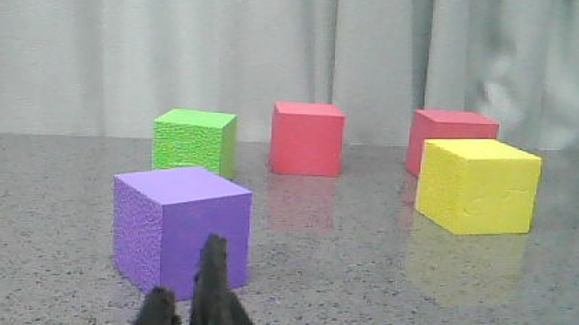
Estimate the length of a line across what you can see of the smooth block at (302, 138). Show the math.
Actual size ≈ 6.6 cm
Opposite edges: (272, 137), (342, 140)
Size in the image = √((342 − 272)² + (140 − 137)²) = 70 px
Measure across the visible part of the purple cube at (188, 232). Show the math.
Actual size ≈ 8.0 cm
Opposite edges: (115, 231), (248, 234)
Size in the image = √((248 − 115)² + (234 − 231)²) = 133 px
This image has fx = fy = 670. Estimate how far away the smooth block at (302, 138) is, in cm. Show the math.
Distance = focal length × actual size / size in the image = 670 × 6.6 / 70 = 63.2 cm
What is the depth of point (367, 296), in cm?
39.9
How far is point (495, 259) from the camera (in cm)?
46.6
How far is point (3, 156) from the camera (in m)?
0.658
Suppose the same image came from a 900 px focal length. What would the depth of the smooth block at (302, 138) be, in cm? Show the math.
Distance = focal length × actual size / size in the image = 900 × 6.6 / 70 = 84.9 cm
